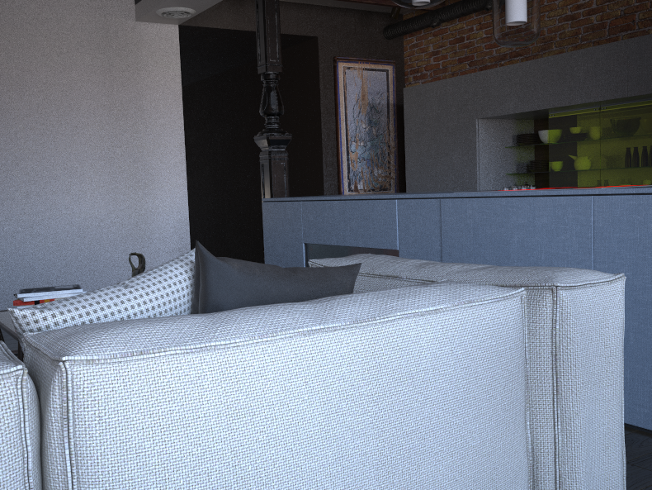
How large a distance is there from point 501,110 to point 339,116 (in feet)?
6.54

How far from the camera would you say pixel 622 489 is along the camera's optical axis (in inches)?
70.5

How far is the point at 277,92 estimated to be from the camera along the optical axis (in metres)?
4.98

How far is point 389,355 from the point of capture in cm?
140

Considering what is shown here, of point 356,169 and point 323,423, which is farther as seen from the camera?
point 356,169

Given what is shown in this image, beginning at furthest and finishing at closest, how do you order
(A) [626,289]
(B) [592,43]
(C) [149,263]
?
(C) [149,263], (B) [592,43], (A) [626,289]

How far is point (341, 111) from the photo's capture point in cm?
754

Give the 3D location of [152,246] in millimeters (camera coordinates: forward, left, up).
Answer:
(6526, 1564, -15)

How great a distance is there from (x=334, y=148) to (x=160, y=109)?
1.91m

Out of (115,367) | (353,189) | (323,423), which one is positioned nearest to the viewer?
(115,367)

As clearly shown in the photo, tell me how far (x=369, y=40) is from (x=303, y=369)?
691 cm

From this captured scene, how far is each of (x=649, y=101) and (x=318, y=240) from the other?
2.78m

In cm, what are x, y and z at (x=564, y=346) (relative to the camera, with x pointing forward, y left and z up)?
(167, -54, -23)

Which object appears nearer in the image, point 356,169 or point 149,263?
point 149,263

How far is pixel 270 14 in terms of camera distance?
4.92 meters

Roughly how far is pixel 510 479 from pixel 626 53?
4.25 metres

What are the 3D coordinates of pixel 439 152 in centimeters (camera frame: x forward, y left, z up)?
(666, -102, 83)

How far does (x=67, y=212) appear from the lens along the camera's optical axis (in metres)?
6.09

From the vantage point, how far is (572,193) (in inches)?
108

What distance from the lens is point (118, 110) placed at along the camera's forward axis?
6.31 meters

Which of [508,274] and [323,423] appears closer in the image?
[323,423]

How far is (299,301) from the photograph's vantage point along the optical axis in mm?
1642

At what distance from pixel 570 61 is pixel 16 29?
14.1ft
